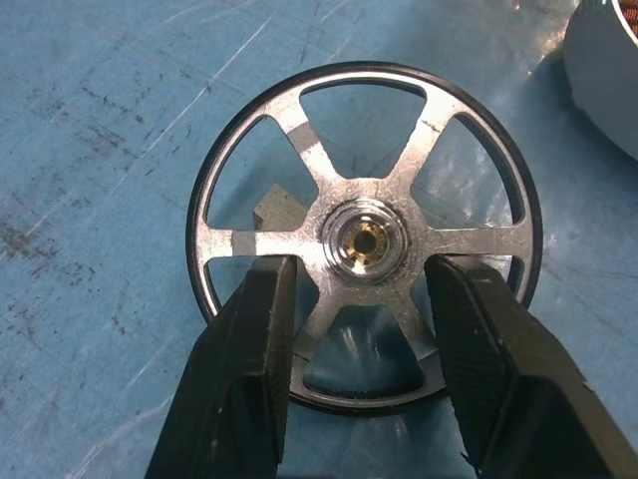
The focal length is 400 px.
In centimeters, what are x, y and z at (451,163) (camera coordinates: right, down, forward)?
(4.3, -2.5, 12.7)

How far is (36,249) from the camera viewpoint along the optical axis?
12.7 cm

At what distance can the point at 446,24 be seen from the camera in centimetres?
14.8

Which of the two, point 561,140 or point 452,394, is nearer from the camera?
point 452,394

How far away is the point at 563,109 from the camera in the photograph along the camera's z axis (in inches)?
5.24

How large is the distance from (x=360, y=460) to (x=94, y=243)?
10.4 cm

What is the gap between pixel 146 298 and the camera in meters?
0.119

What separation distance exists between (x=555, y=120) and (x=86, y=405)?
17.1 cm

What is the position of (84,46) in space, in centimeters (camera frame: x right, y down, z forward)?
(-9.4, -7.7, 15.5)

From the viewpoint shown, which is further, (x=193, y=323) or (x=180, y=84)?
(x=180, y=84)

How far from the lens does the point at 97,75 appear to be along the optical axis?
0.150m

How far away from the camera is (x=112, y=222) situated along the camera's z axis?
0.128 metres

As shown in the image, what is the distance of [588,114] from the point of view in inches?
4.63

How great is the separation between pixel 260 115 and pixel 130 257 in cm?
6.1

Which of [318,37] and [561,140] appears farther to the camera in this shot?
[318,37]

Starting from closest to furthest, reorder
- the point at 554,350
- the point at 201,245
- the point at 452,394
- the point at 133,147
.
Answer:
the point at 554,350
the point at 452,394
the point at 201,245
the point at 133,147

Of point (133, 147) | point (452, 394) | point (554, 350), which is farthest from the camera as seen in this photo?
point (133, 147)

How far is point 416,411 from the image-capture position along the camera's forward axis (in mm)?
103

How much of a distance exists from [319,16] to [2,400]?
0.547 ft

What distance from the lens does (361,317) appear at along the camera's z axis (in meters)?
0.106

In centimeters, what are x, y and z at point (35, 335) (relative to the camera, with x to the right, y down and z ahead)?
(-8.6, 2.9, 11.7)

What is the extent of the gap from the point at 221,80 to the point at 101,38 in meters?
0.057

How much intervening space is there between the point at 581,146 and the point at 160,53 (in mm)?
155
